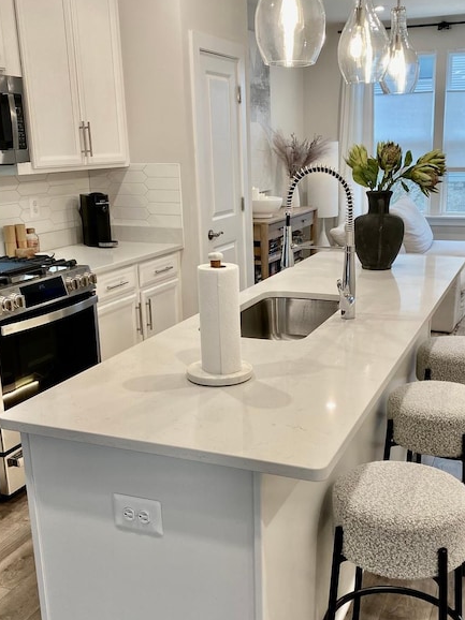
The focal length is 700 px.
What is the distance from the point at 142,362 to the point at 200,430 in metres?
0.56

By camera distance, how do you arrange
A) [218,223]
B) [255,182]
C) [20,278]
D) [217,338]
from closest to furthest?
1. [217,338]
2. [20,278]
3. [218,223]
4. [255,182]

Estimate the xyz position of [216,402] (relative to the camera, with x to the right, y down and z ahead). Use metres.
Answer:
(-0.04, 0.23, 1.72)

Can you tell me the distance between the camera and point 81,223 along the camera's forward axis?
4.48 meters

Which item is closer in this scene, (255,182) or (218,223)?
(218,223)

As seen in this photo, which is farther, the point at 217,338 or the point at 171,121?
the point at 171,121

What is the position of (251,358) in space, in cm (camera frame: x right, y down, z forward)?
(6, 15, 207)

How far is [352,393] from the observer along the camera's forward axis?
177 centimetres

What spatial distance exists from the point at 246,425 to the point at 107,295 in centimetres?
232

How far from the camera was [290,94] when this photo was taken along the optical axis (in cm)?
784

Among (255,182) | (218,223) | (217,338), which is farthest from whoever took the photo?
(255,182)

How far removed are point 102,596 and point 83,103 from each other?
296 centimetres

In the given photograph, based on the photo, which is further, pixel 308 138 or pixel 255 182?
pixel 308 138

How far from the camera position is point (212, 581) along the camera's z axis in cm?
158

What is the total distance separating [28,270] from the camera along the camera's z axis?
3224 millimetres

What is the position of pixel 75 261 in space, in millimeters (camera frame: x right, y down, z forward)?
(-799, -247, 3607)

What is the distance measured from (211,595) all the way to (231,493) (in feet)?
0.93

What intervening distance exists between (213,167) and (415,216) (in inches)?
103

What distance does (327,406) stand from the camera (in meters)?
1.68

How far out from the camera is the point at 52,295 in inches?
128

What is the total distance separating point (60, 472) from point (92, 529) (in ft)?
0.53

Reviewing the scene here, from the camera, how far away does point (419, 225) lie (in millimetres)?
6364

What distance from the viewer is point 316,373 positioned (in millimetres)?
1925
